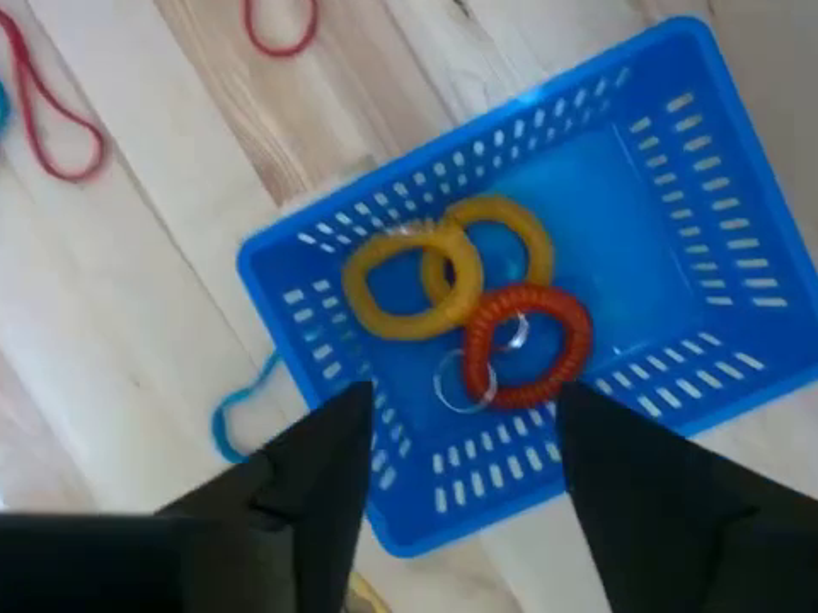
Camera view: the blue bin @ [314, 320] left or right of the gripper?
Answer: Left
How far does the camera sit from the blue bin @ [314, 320]? I need it in centimetres.
Answer: 19.3 cm
